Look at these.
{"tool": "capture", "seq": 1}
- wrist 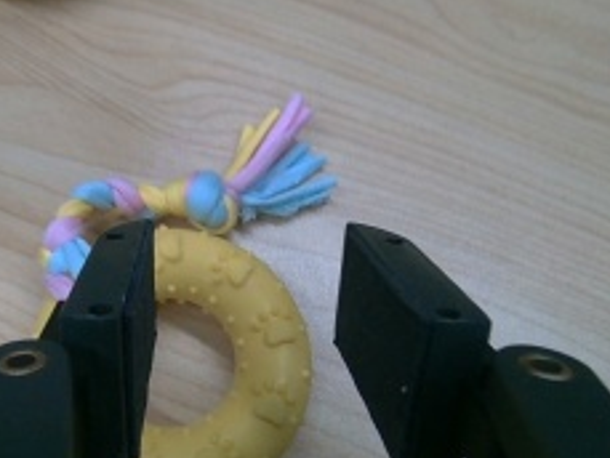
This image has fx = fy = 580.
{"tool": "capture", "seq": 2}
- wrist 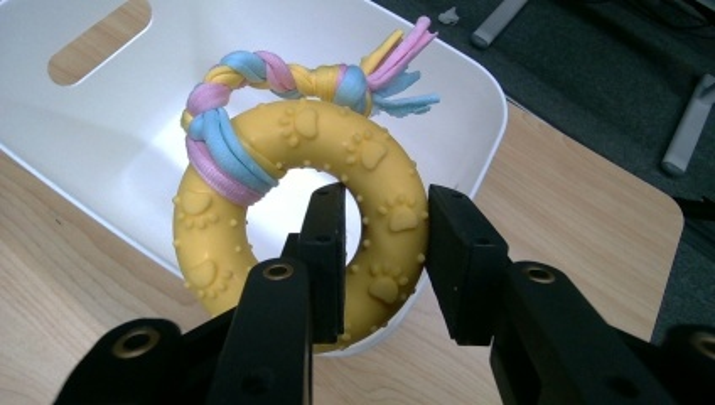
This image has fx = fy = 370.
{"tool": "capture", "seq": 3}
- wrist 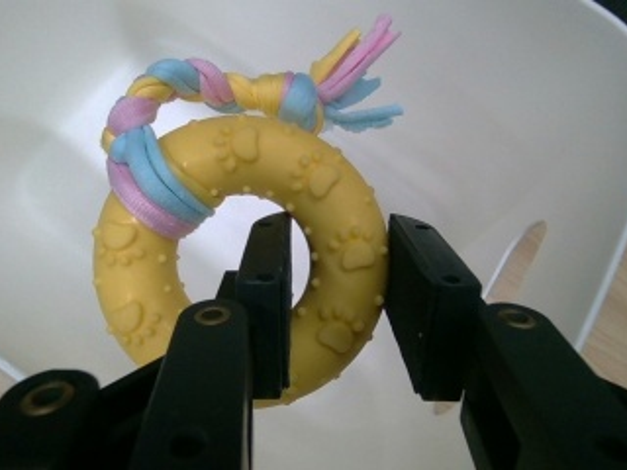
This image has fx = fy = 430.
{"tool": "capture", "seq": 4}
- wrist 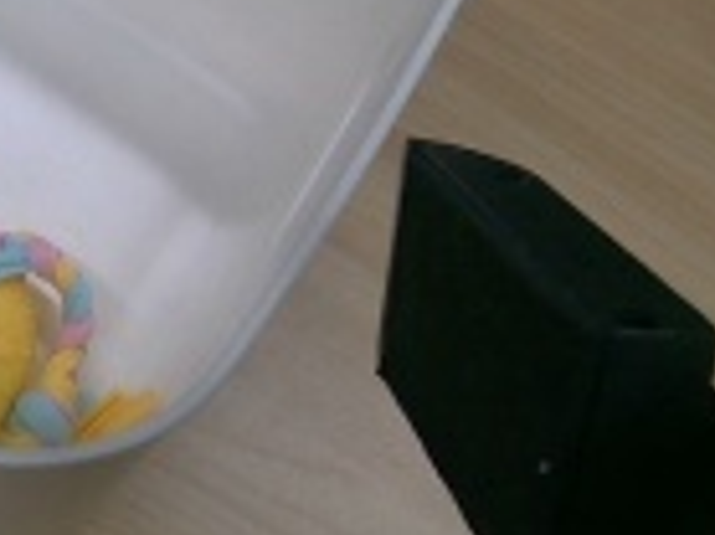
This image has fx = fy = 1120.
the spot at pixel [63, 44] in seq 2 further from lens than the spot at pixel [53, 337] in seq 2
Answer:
no
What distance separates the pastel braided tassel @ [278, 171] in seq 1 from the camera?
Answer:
17.3 cm, roughly.
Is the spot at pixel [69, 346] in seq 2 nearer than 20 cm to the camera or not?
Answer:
no
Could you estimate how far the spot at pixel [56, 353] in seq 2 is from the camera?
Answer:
It's 26.1 cm away.
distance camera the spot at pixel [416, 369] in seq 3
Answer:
Close to 8.1 cm.
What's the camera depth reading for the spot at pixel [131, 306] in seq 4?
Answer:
Its depth is about 30.6 cm.
